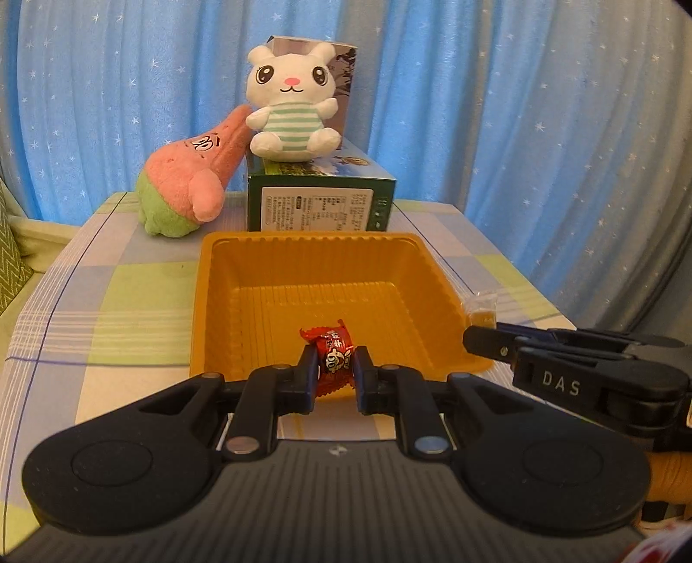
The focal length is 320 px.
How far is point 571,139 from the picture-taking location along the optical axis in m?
0.651

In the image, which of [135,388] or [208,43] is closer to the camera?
[135,388]

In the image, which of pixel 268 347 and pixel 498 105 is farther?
pixel 498 105

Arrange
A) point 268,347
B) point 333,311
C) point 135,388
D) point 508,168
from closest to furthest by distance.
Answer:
point 135,388
point 268,347
point 333,311
point 508,168

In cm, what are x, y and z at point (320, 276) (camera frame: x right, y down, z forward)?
(-2.2, 0.3, 41.3)

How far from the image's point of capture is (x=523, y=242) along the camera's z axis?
823mm

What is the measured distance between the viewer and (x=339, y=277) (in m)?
0.421

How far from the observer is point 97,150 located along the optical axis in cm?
72.3

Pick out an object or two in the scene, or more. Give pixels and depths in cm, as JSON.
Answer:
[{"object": "red wrapped candy", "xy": [333, 352], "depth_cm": 14.8}, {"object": "empty orange tray", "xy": [311, 299], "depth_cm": 39.9}, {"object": "white rabbit plush", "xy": [289, 104], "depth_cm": 38.0}, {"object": "green box", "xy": [320, 204], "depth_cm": 43.2}, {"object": "pink star plush", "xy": [190, 181], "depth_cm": 42.0}]

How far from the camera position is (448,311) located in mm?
344

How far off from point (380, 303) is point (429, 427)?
35.0 centimetres

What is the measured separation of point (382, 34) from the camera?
52.0 cm

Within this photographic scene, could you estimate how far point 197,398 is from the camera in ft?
0.256

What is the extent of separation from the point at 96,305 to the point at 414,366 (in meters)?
0.398

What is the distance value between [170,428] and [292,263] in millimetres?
338

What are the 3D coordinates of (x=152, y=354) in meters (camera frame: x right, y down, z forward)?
(-0.197, 0.086, 0.297)

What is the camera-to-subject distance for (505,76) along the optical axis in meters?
0.595

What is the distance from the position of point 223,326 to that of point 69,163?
0.978 meters
